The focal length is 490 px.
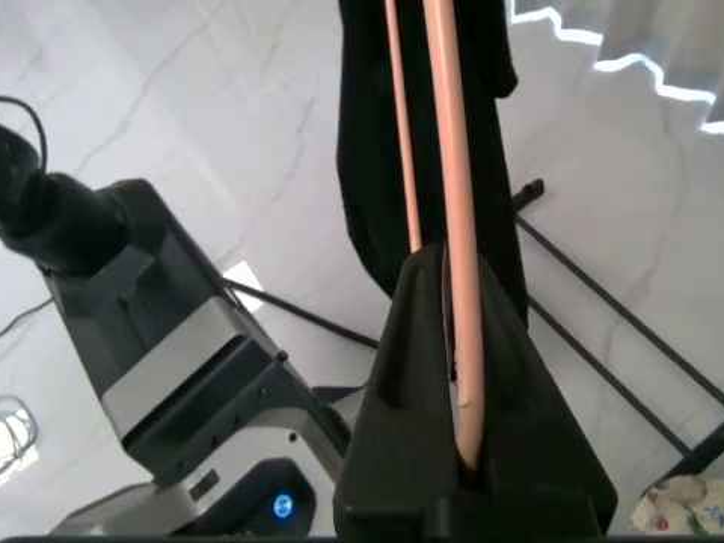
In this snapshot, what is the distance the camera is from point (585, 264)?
117.9 centimetres

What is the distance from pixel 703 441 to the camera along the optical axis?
928 millimetres

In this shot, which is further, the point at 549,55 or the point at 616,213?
the point at 549,55

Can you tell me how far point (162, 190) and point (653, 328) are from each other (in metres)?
1.488

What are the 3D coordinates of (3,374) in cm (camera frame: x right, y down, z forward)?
(-98.6, 28.6, 141.1)

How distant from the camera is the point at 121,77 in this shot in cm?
197.5

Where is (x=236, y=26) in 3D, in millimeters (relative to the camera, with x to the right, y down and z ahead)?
(-492, -968, 1950)

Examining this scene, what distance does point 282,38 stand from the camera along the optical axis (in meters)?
1.853

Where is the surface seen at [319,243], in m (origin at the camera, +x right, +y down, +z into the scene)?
(-0.118, -0.080, 1.393)

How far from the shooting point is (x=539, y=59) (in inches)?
60.04

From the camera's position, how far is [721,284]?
107.1 centimetres

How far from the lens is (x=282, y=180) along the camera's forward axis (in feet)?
5.036

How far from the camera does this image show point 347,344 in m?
1.230

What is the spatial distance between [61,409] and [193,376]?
110.2 cm

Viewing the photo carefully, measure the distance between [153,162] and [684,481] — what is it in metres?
1.707

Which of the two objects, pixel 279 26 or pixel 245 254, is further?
pixel 279 26

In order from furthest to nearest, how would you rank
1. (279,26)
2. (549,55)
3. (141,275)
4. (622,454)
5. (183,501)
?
1. (279,26)
2. (549,55)
3. (622,454)
4. (141,275)
5. (183,501)

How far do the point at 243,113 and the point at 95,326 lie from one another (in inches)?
53.79

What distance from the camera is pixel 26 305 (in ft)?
4.914

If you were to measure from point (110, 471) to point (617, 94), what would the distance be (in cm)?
169.3

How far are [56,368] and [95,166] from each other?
0.759m

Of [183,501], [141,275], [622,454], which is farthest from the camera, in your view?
[622,454]
